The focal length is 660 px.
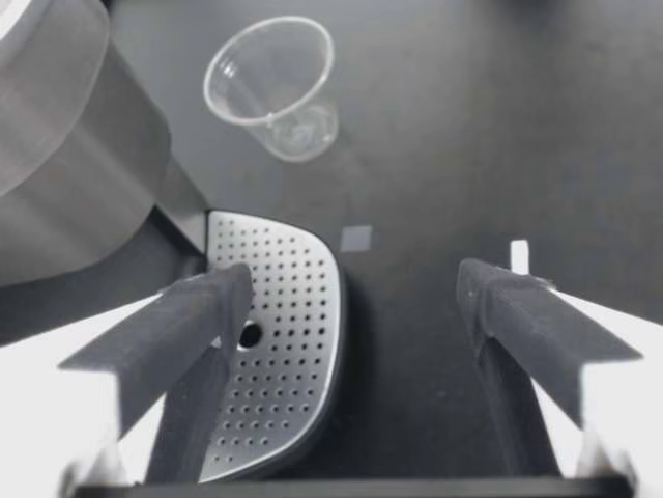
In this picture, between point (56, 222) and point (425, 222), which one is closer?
point (56, 222)

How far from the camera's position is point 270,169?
0.486 metres

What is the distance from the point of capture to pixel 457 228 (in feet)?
1.360

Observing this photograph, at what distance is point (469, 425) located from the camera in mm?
357

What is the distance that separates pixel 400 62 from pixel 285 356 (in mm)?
241

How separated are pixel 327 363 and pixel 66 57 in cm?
22.7

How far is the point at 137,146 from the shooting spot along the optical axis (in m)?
0.230

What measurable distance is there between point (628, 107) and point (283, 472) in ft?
1.011

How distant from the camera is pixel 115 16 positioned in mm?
621

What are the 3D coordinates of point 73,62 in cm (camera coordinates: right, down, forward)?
(-8.3, -5.5, 19.7)

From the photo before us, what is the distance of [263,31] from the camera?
1.520 feet

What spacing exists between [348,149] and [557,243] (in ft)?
0.532

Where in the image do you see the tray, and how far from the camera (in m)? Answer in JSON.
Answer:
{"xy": [275, 354], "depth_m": 0.387}

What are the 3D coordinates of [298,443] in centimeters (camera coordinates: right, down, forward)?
(-2.9, 10.7, 35.5)

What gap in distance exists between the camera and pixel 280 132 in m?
0.450

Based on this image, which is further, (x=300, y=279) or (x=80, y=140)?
(x=300, y=279)

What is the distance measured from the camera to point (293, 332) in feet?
1.296

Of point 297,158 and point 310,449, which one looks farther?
point 297,158
